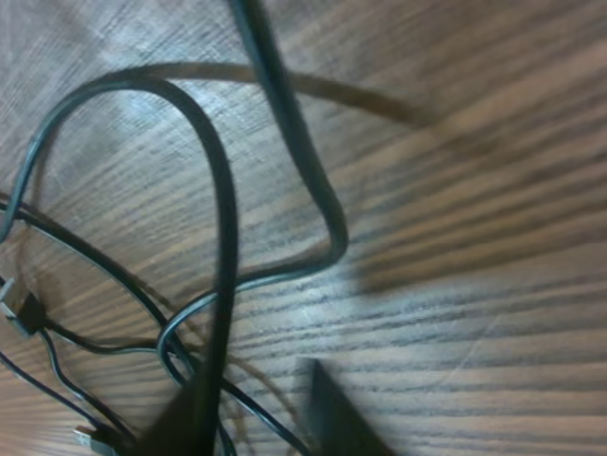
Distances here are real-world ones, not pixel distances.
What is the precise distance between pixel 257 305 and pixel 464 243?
0.204 feet

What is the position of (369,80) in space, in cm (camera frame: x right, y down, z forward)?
(1.2, -2.7, 7.6)

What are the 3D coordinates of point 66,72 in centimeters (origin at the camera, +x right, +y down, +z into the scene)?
(-6.3, -4.1, 10.2)

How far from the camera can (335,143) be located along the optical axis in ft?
0.28

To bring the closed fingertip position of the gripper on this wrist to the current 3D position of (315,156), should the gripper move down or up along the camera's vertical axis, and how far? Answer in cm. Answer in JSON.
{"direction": "up", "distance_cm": 5.0}

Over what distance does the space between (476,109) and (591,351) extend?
0.06m

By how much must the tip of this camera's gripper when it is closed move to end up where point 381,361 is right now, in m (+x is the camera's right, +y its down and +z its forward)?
(0.030, 0.002, 0.021)

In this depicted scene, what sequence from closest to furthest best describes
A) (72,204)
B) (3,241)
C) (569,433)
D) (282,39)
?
1. (282,39)
2. (569,433)
3. (72,204)
4. (3,241)

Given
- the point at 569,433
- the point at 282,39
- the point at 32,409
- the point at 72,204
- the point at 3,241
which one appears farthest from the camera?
the point at 32,409

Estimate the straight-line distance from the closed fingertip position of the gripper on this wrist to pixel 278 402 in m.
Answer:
0.06

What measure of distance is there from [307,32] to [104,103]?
0.06 m

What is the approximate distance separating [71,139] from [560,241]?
0.12 m

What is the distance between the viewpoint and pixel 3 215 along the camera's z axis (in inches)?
6.07

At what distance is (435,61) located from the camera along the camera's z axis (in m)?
0.07

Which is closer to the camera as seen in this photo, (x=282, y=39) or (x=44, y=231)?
(x=282, y=39)

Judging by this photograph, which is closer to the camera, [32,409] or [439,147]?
[439,147]

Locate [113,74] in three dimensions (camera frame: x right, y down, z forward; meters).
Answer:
(-0.047, -0.038, 0.097)

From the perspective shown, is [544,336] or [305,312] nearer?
[544,336]

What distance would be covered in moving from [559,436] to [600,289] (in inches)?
1.82

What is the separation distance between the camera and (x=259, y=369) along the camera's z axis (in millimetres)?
140

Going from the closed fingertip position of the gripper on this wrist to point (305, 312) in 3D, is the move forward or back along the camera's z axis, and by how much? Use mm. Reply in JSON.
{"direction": "forward", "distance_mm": 22}

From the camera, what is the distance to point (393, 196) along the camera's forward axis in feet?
0.29

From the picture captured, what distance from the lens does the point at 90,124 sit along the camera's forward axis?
4.28 inches

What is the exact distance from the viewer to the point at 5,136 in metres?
0.13

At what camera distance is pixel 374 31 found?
72mm

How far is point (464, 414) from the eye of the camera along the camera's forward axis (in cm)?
11.4

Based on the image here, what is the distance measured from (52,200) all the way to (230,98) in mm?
88
